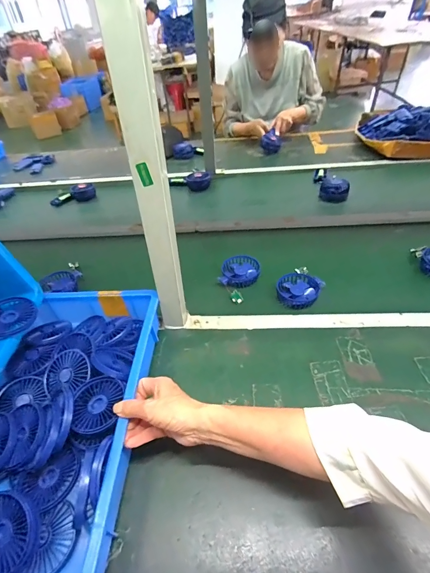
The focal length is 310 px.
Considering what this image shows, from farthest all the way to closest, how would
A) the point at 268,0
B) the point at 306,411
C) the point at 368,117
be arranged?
1. the point at 368,117
2. the point at 268,0
3. the point at 306,411

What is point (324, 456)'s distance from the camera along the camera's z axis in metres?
0.311

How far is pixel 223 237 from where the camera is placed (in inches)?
36.29

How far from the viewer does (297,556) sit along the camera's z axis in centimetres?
34.3

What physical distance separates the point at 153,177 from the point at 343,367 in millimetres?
423

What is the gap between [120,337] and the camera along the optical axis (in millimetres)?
545

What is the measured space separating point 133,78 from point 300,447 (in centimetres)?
43.4

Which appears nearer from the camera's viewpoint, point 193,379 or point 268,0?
point 193,379

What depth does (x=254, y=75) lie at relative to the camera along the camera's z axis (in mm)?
1406

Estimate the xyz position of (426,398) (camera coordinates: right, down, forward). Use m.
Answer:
(0.323, 0.176, 0.477)

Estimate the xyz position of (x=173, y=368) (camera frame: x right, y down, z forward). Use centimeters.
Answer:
(-7.6, 14.9, 53.2)

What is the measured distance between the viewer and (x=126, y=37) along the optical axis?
1.067 feet

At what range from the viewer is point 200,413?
0.355m

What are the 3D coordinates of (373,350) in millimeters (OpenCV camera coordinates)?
(272, 115, 540)

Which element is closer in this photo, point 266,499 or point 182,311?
point 266,499

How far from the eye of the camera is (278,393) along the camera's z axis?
0.495 m

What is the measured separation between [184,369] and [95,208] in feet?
2.712

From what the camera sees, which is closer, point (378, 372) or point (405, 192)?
point (378, 372)

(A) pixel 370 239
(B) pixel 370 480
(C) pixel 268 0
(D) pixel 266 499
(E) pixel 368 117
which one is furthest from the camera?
(E) pixel 368 117

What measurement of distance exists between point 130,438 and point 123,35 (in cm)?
45.8

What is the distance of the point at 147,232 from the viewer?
0.466 metres

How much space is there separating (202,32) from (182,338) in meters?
0.879

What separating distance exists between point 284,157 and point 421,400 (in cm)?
109.9
